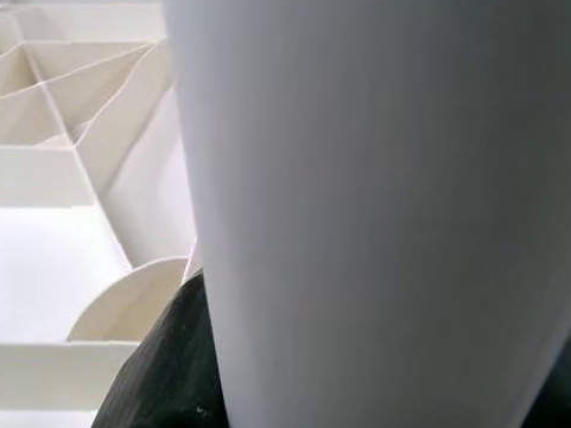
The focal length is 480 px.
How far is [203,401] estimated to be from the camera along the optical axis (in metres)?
0.056

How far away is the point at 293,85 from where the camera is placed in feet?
0.138

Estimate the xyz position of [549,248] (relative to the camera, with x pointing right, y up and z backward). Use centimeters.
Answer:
(2.7, -0.4, -4.9)

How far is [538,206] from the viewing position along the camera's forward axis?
0.149 feet

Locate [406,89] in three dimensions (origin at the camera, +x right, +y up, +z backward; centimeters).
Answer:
(1.0, 1.0, -4.0)

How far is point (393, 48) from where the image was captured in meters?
0.039

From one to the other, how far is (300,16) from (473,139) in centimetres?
1.8

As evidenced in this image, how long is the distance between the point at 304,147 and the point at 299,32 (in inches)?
0.40

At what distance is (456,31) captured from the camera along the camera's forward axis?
37 mm

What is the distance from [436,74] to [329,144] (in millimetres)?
11

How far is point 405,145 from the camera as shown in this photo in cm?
4.2

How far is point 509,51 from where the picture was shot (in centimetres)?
3.8

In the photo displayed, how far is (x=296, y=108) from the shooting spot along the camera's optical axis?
1.69 inches

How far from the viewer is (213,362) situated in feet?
0.197

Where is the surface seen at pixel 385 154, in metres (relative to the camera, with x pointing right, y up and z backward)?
(0.009, 0.005, -0.043)
